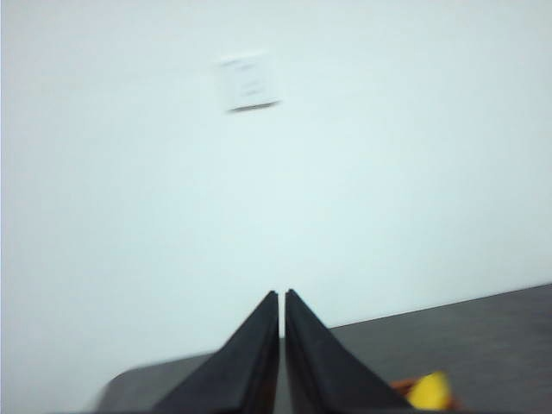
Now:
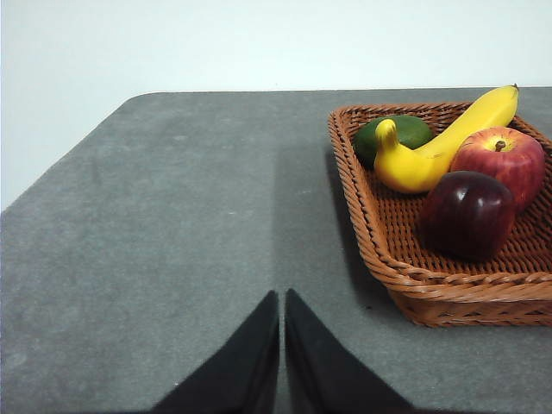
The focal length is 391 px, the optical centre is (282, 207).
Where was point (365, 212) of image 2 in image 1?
out of view
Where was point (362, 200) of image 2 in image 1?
out of view
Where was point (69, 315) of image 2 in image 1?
out of view
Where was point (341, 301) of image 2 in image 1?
out of view
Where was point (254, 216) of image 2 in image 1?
out of view
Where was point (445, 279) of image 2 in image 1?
out of view
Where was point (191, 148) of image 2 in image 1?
out of view
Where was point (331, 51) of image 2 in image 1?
hidden
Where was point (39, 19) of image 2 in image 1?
[2, 339]
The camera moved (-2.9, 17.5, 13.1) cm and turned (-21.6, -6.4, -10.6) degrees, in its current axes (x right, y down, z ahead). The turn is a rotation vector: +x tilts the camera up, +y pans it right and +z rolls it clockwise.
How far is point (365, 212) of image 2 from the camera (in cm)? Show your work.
Match in image 1: out of view, so can't triangulate
Estimated depth ≈ 26.4 cm
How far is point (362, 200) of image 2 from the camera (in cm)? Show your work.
Match in image 1: out of view, so can't triangulate
Estimated depth ≈ 27.5 cm
